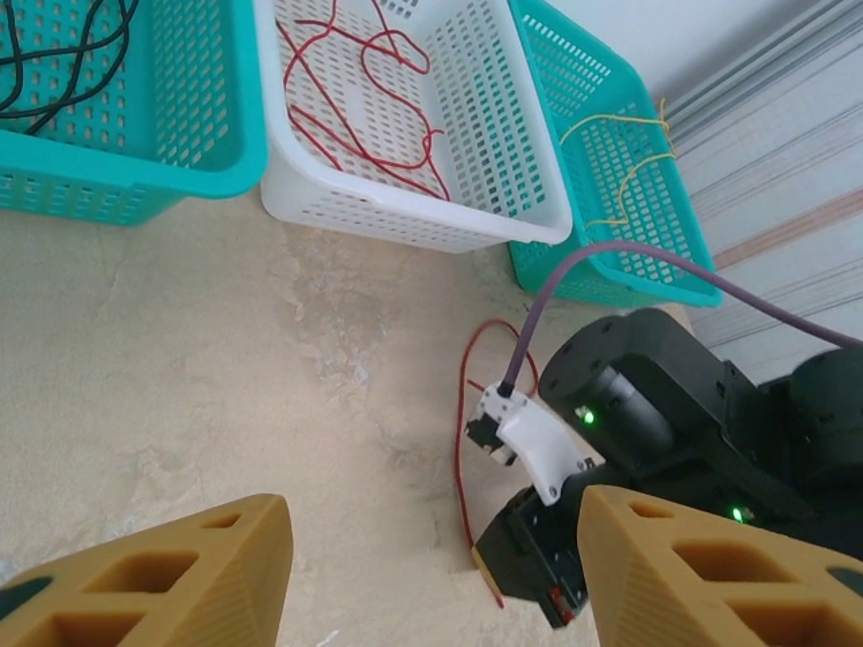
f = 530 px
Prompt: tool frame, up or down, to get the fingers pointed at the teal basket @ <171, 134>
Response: Up

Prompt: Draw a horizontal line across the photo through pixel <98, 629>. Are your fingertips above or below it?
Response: Above

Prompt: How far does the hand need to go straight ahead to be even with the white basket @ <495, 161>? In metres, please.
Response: 0.434 m

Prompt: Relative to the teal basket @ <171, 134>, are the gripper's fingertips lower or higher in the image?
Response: Lower

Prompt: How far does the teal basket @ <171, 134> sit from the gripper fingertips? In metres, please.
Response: 0.315 m

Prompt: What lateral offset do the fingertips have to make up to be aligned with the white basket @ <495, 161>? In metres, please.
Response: Right: 0.060 m

